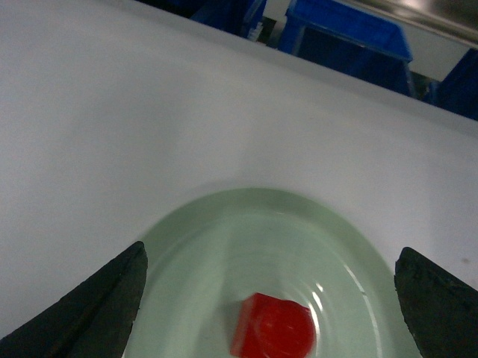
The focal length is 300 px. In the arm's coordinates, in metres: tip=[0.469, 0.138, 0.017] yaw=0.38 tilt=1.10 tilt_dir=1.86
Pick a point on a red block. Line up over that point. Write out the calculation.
Red block: at (274, 328)
Where the gripper would land: (232, 306)
Error right in the image ≈ 0.012 m
Error up in the image ≈ -0.017 m
Image right, in the arm's axes = (cos(yaw), sin(yaw)) = (cos(0.38), sin(0.38)) = (0.929, 0.371)
Image up, in the arm's axes = (-sin(yaw), cos(yaw)) = (-0.371, 0.929)
Move = error right × image right + error up × image up = 0.012 × (0.929, 0.371) + (-0.017) × (-0.371, 0.929) = (0.017, -0.011) m
Goal = tip + move = (0.469, 0.138) + (0.017, -0.011) = (0.486, 0.127) m
Length of the move = √(0.017² + (-0.011)²) = 0.02025 m
Lined up before the move (within 0.02 m)? 0.02025 ≥ 0.02, so no
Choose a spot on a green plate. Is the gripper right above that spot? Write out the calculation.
Green plate: at (231, 245)
Where the gripper would land: (232, 306)
Error right in the image ≈ -0.002 m
Error up in the image ≈ 0.038 m
Image right, in the arm's axes = (cos(yaw), sin(yaw)) = (cos(0.38), sin(0.38)) = (0.929, 0.371)
Image up, in the arm's axes = (-sin(yaw), cos(yaw)) = (-0.371, 0.929)
Move = error right × image right + error up × image up = -0.002 × (0.929, 0.371) + 0.038 × (-0.371, 0.929) = (-0.016, 0.035) m
Goal = tip + move = (0.469, 0.138) + (-0.016, 0.035) = (0.453, 0.173) m
Length of the move = √((-0.016)² + 0.035²) = 0.038 m
Lined up (within 0.02 m)? 0.038 ≥ 0.02, so no
